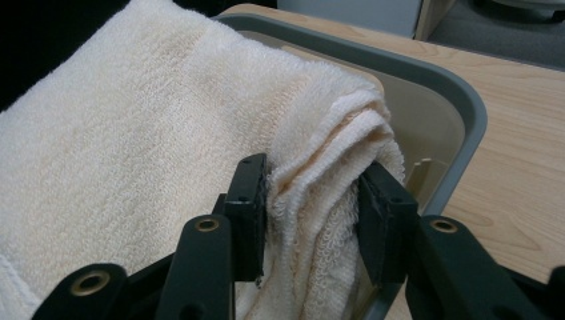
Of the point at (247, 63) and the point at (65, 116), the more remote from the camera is the point at (65, 116).
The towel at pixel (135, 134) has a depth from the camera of 5.9 in.
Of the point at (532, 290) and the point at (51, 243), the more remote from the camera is the point at (51, 243).
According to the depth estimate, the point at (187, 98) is 5.8 in from the camera.
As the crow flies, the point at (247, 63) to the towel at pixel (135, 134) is 2.8 in.
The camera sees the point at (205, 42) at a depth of 6.0 in.
